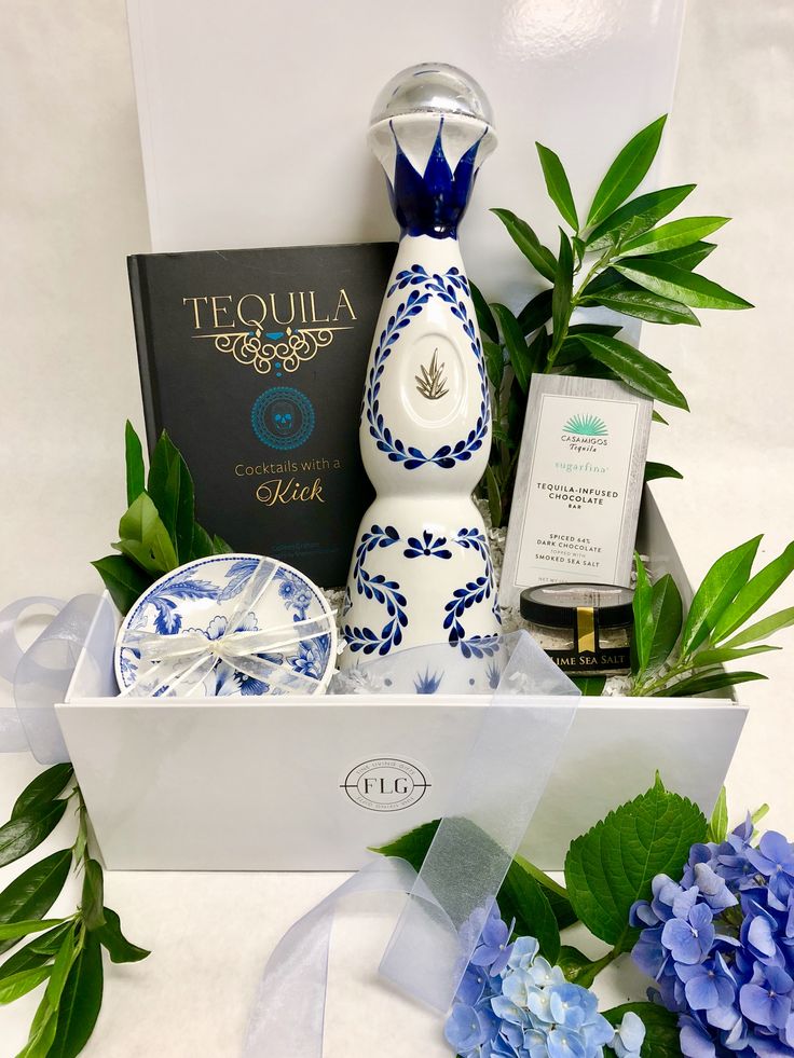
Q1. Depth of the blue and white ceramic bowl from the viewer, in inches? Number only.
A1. 28.3

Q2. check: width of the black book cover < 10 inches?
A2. yes

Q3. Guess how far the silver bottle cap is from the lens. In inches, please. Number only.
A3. 28.0

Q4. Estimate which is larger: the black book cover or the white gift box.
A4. white gift box

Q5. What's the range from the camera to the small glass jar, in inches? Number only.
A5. 28.0

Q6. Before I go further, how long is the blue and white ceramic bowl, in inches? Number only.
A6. 4.2

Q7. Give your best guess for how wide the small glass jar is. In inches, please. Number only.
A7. 2.4

